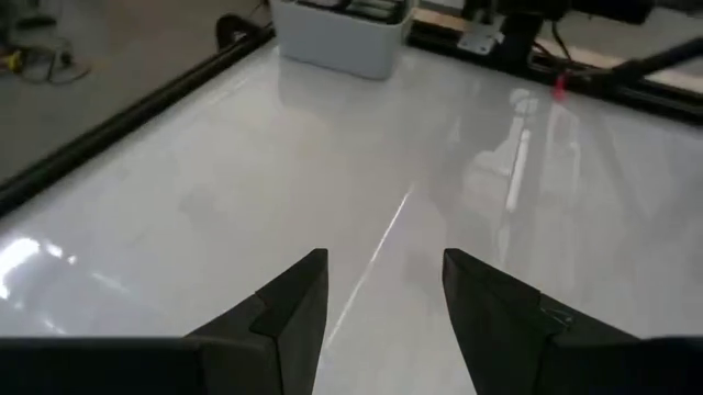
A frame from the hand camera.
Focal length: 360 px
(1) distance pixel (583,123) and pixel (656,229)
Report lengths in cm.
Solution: Roughly 17.9 centimeters.
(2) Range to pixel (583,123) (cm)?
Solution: Roughly 47.1 centimeters.
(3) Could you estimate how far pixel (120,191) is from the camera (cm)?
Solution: Roughly 33.0 centimeters.
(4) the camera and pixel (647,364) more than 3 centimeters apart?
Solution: Yes.
